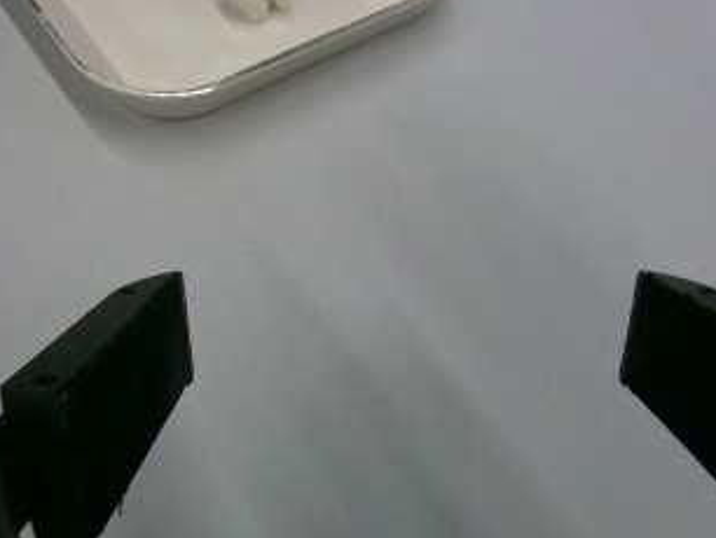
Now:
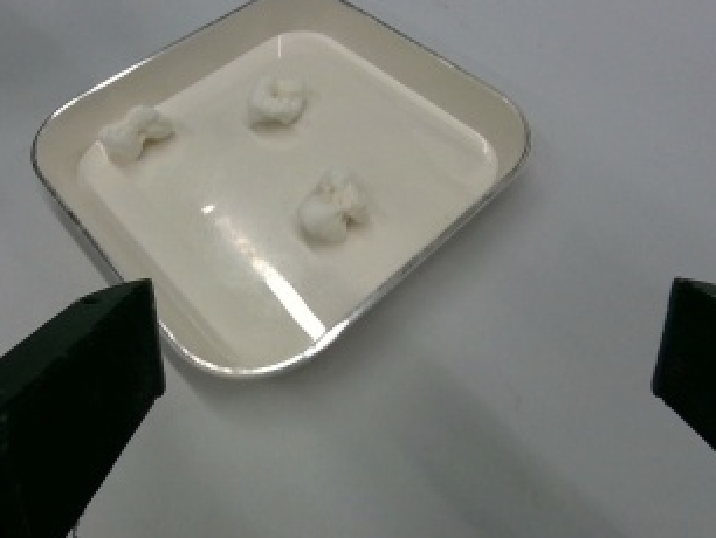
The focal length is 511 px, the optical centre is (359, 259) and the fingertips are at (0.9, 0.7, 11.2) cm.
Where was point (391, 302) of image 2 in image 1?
[295, 85]
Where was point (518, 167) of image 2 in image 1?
out of view
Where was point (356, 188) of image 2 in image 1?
out of view
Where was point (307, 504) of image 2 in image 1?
[180, 229]
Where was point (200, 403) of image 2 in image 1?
[87, 129]
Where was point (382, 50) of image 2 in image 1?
out of view
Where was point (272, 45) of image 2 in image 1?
out of view
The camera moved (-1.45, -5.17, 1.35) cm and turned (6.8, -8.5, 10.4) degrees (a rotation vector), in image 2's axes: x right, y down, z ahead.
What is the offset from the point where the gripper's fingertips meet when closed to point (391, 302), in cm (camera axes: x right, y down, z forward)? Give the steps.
Same point in image 1: (295, 85)
Lens distortion: small
Corrected for the turn = (295, 85) rotated by (-6.8, 8.5, -10.4) degrees = (348, 159)
Parallax in y = 159 - 302 = -143 px
Pixels from centre = 159 - 259 = -100 px
Depth = (focal length · move down - pixels from centre · move ahead) / parallax = (511 · (-5.17) - (-100) · 1.35) / (-143) = (-2641.87 - (-135)) / (-143) = -2506.87 / (-143) = 17.5 cm
Right of the camera = (x - centre x) · depth / focal length = (391 - 359) · 17.5 / 511 = 1.1 cm
Down from the camera = (y - centre y) · depth / focal length = (302 - 259) · 17.5 / 511 = 1.5 cm
Offset = (right, down, depth) - fingertips = (1.1, 1.5, 17.5) - (0.9, 0.7, 11.2) = (0.2, 0.8, 6.3) cm
Would closing now pinch that exact spot? no
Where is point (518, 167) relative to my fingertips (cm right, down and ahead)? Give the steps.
Same point in image 1: out of view, so can't triangulate
Depth by eye ≈ 17.6 cm
Right of the camera = (x - centre x) · depth / focal length = (518 - 359) · 17.6 / 511 = 5.5 cm
Down from the camera = (y - centre y) · depth / focal length = (167 - 259) · 17.6 / 511 = -3.2 cm
Offset = (right, down, depth) - fingertips = (5.5, -3.2, 17.6) - (0.9, 0.7, 11.2) = (4.6, -3.9, 6.4) cm
Would closing now pinch that exact spot? no
